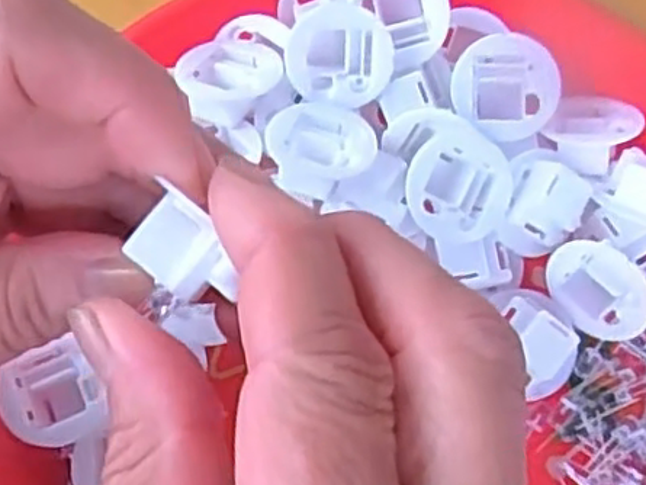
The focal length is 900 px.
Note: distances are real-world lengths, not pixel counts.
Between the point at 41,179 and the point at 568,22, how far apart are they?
19.2 cm

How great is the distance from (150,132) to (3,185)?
43 mm

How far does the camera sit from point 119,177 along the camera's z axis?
17.7cm

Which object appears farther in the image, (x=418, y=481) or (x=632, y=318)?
(x=632, y=318)

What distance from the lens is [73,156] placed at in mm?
167

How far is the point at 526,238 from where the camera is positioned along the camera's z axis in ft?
0.904

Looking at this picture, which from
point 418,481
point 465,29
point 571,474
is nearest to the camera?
point 418,481

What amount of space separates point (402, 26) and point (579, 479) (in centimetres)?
15.0

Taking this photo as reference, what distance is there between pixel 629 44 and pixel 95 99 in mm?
202

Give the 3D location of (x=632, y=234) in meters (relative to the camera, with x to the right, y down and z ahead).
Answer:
(0.094, -0.002, 0.272)

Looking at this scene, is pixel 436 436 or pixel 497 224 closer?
pixel 436 436

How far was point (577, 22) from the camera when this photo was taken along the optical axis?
0.961 ft

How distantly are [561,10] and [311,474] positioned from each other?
22.3 cm

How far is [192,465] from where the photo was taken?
0.142 meters

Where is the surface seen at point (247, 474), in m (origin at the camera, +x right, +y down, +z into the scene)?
(-0.010, 0.030, 0.117)

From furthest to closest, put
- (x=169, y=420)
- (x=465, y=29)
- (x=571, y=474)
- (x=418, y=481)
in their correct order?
(x=465, y=29) > (x=571, y=474) > (x=169, y=420) > (x=418, y=481)

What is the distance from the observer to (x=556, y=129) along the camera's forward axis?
0.926 feet

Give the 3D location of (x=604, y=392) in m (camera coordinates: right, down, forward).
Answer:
(0.084, 0.045, 0.268)

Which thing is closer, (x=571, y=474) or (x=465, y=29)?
(x=571, y=474)

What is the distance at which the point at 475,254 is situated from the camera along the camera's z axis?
274 millimetres

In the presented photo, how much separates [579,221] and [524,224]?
0.055 feet

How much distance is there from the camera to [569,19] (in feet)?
0.962

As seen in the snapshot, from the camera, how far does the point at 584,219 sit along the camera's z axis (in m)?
0.273
